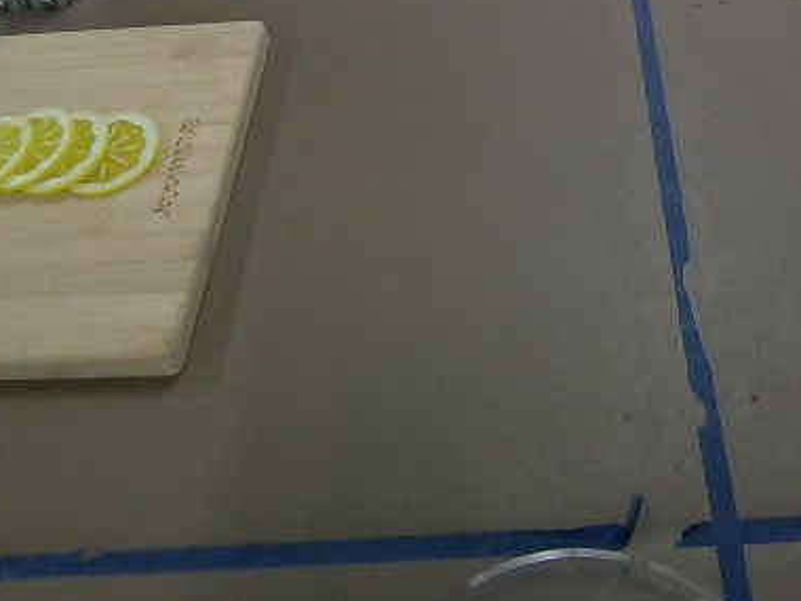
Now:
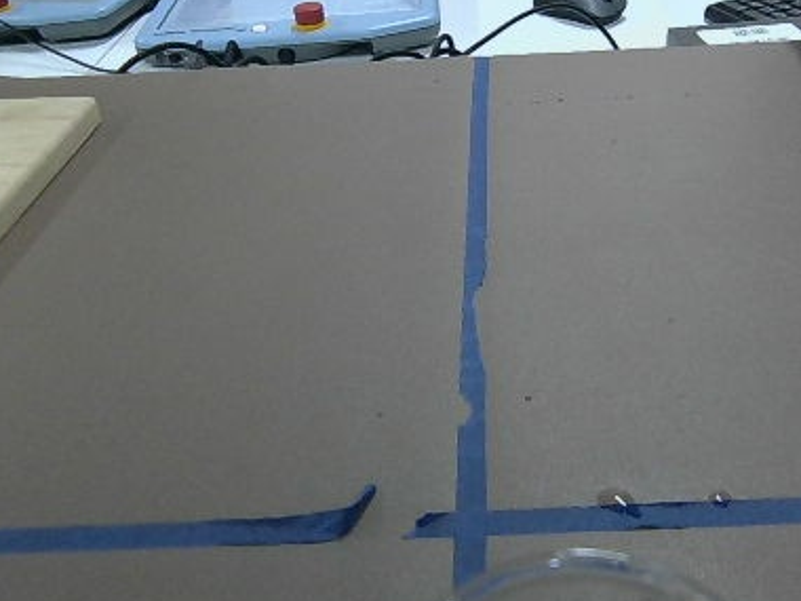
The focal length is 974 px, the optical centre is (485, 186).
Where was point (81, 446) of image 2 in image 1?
[379, 452]
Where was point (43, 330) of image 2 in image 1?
[303, 319]
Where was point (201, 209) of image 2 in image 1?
[402, 164]
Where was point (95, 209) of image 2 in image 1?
[302, 166]
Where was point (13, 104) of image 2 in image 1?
[185, 34]
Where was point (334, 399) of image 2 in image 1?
[582, 399]
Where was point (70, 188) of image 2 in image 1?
[269, 137]
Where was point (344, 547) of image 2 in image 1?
[628, 557]
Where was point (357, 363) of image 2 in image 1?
[594, 358]
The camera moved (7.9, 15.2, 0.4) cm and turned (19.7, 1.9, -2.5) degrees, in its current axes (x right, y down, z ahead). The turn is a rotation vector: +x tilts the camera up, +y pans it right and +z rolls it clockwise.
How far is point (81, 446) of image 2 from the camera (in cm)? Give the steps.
In image 1: (379, 452)
Lens distortion: small
Corrected for the turn = (379, 452) rotated by (-19.7, -1.9, 2.5) degrees = (302, 863)
Shift in y = 863 - 446 = 417 px
Pixels from centre = 863 - 186 = 677 px
Depth = (focal length * move down - pixels from centre * move ahead) / shift = (974 * 15.2 - 677 * 0.4) / 417 = (14804.8 - 270.8) / 417 = 14534 / 417 = 34.9 cm
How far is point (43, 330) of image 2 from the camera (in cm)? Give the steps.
In image 1: (303, 319)
Lens distortion: small
Corrected for the turn = (303, 319) rotated by (-19.7, -1.9, 2.5) degrees = (232, 685)
Shift in y = 685 - 330 = 355 px
Pixels from centre = 685 - 186 = 499 px
Depth = (focal length * move down - pixels from centre * move ahead) / shift = (974 * 15.2 - 499 * 0.4) / 355 = (14804.8 - 199.6) / 355 = 14605.2 / 355 = 41.1 cm
